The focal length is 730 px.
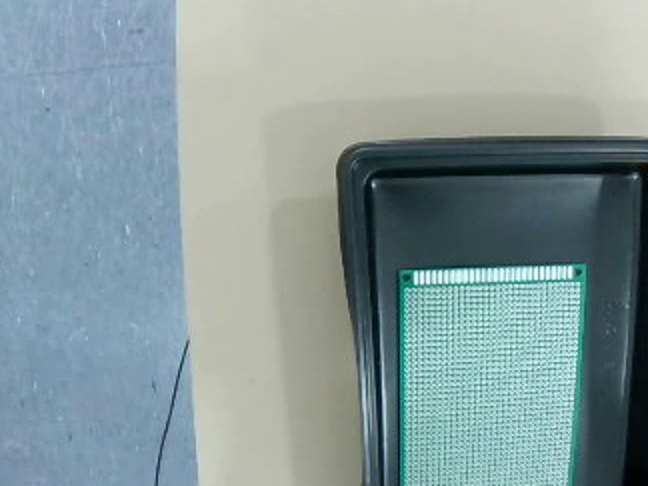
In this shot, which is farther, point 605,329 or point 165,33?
point 165,33

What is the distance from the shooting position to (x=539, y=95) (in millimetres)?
280

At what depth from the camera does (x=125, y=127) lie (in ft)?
3.825

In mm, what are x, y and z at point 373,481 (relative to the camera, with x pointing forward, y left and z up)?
(266, -19, -91)

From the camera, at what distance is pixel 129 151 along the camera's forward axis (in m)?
1.172

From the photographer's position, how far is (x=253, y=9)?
0.262 meters

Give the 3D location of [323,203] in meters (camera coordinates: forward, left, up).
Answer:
(0.274, 0.000, 0.015)

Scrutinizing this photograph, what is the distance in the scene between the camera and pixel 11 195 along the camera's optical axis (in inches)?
45.75

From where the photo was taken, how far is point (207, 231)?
270 millimetres

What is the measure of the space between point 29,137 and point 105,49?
19.5 cm

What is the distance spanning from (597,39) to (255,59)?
14.0 cm

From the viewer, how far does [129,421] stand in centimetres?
123.3

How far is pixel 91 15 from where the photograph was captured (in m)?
1.135

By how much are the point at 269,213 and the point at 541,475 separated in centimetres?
16.2

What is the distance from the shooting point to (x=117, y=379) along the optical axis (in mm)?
1221

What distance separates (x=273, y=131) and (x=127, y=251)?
977 mm

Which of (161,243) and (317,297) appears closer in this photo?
(317,297)

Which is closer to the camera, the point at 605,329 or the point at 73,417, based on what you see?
the point at 605,329

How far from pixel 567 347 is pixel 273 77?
0.528 ft

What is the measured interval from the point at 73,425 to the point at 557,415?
111.4 cm

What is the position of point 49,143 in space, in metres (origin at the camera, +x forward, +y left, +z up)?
(1.156, 0.460, 0.177)
